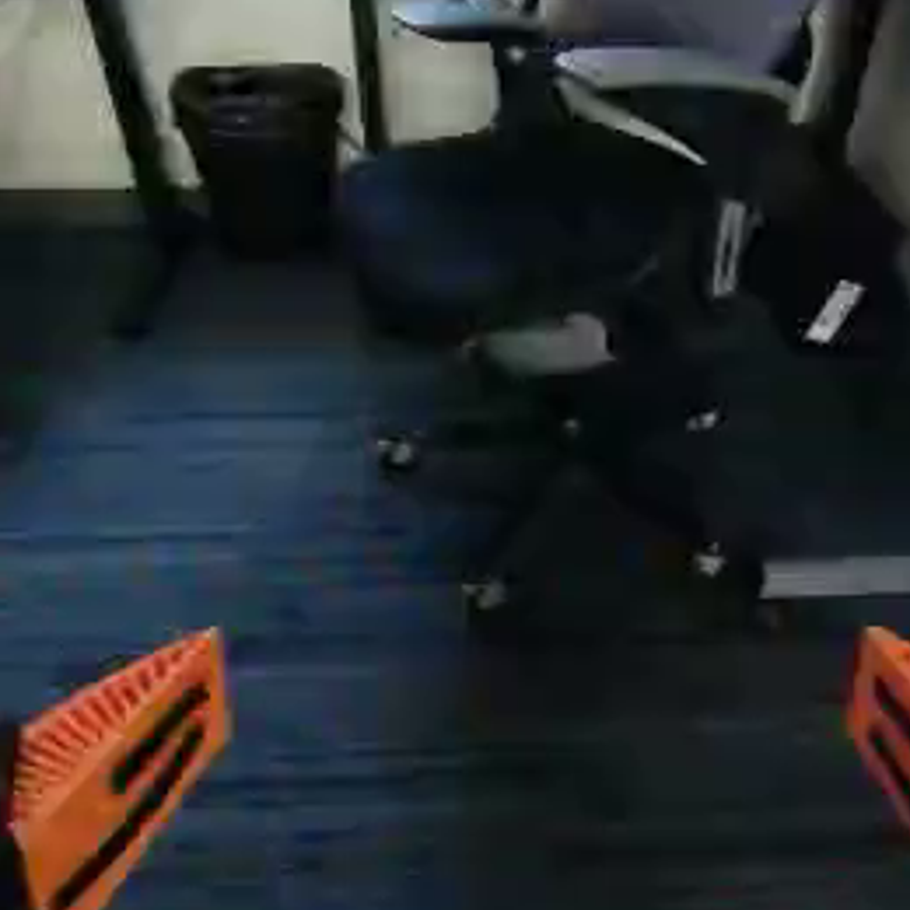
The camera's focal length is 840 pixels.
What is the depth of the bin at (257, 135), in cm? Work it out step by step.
Actual size ≈ 46.1 cm
Edges: (257, 64), (257, 260)
Size in the image = 260 - 64 = 196 px
Depth = focal length · actual size / size in the image = 840 · 46.1 / 196 = 197.6 cm
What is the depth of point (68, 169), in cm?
220.1
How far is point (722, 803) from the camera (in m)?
1.066
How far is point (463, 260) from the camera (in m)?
1.016
